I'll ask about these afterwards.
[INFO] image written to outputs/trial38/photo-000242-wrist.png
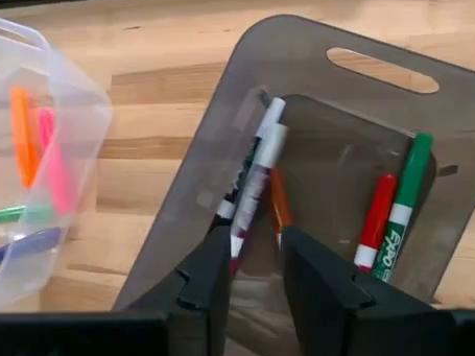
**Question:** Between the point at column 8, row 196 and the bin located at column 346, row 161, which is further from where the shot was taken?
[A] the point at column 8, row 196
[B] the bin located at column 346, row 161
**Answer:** [A]

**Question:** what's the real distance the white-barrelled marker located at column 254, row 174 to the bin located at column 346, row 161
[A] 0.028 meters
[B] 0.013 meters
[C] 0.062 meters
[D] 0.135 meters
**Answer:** [C]

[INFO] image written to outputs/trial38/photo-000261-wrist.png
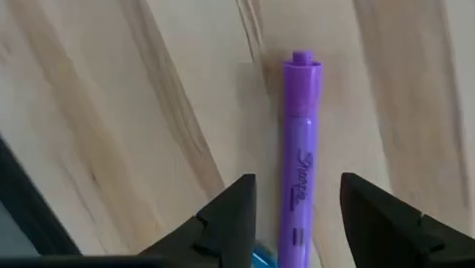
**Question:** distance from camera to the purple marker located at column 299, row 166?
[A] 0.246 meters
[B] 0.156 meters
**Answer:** [B]

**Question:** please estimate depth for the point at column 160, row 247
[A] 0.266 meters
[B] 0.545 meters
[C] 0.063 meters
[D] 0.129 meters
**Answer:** [C]

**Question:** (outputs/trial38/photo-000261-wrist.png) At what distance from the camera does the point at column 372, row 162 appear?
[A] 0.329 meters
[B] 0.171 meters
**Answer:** [B]

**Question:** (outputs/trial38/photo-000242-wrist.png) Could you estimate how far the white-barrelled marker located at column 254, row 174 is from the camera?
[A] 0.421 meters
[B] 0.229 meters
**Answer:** [B]

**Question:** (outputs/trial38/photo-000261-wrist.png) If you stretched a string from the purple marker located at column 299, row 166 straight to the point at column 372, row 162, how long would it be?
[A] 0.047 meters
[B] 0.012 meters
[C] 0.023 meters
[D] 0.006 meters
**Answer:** [A]

